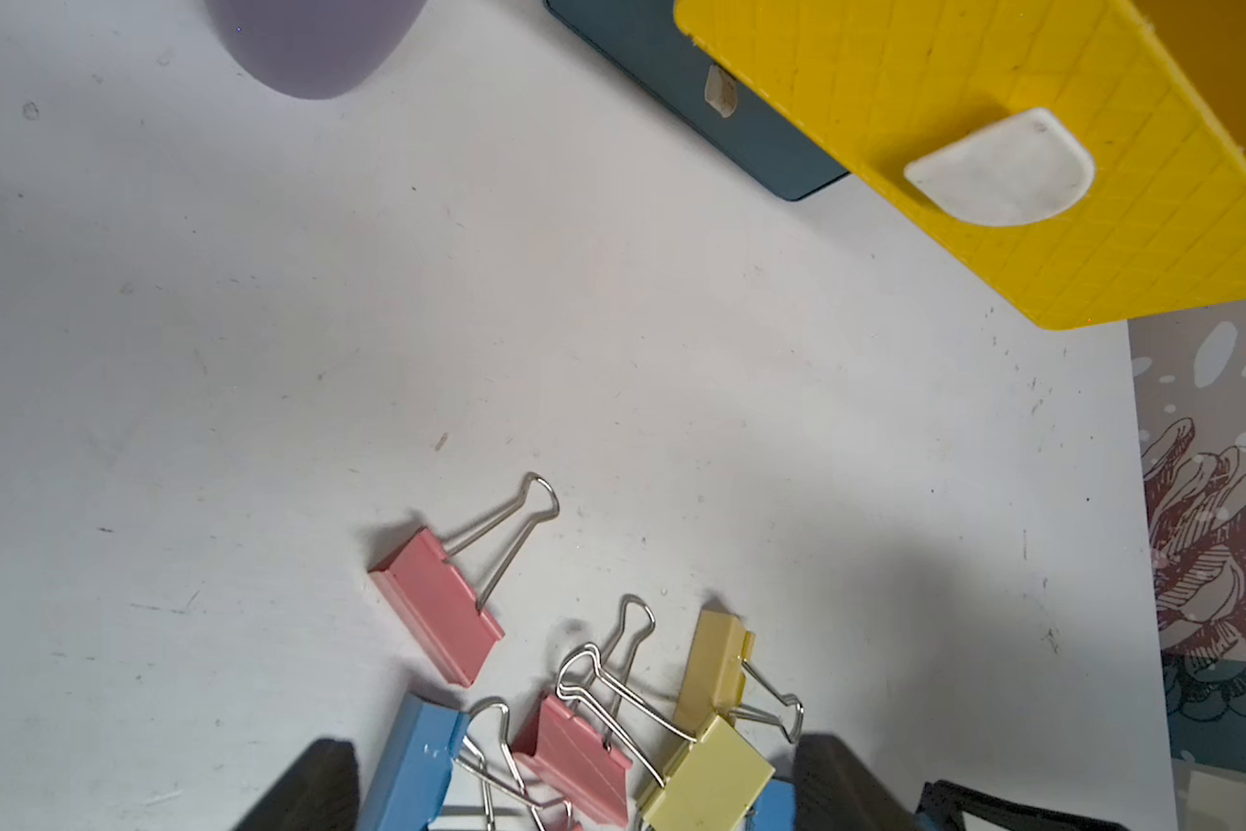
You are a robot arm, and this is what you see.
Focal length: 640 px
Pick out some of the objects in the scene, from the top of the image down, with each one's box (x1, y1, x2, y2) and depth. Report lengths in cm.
- pink binder clip: [370, 473, 560, 688]; 23.7 cm
- pink binder clip: [513, 595, 656, 826]; 25.1 cm
- yellow binder clip: [673, 609, 804, 744]; 29.1 cm

